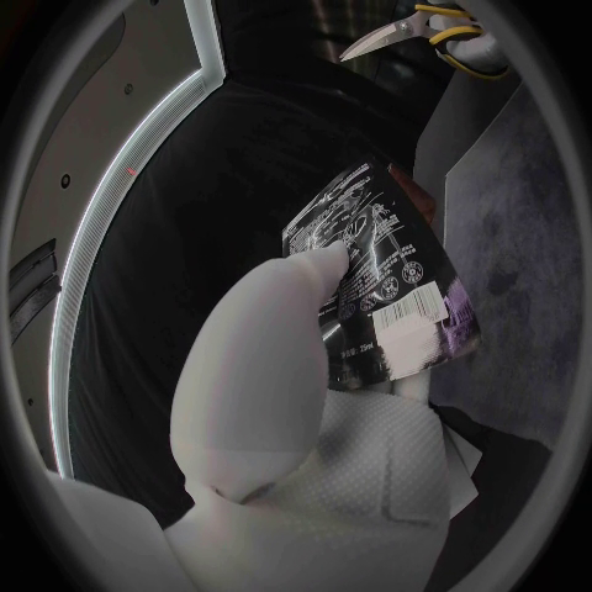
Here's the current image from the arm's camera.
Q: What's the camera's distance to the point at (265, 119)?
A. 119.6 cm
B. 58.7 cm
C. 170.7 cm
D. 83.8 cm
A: D. 83.8 cm
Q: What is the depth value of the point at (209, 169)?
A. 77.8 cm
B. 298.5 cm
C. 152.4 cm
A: A. 77.8 cm
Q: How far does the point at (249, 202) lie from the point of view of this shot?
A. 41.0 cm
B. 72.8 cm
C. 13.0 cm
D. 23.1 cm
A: B. 72.8 cm
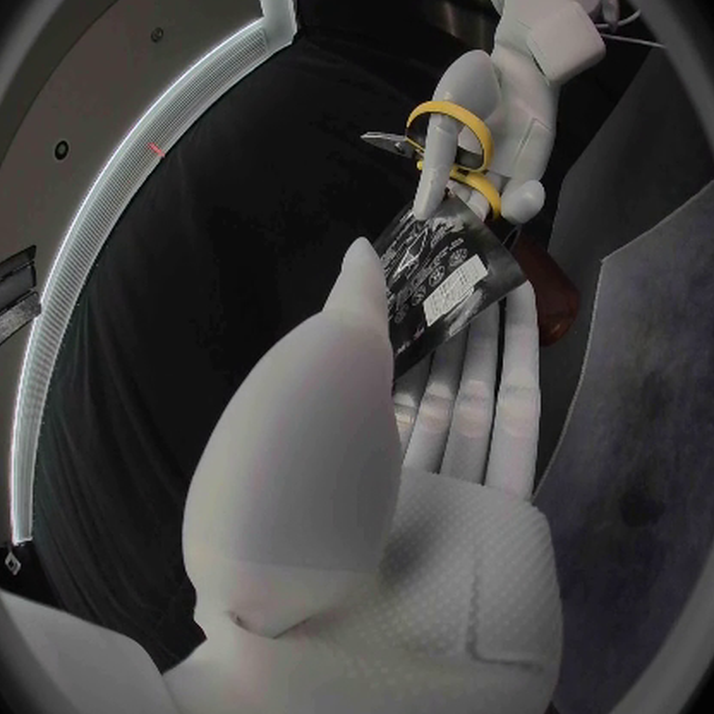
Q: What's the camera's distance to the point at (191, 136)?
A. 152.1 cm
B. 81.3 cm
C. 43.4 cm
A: B. 81.3 cm
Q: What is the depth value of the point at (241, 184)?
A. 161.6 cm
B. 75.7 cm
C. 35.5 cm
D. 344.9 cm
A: B. 75.7 cm
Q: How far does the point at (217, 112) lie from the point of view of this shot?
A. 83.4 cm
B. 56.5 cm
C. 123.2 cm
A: A. 83.4 cm
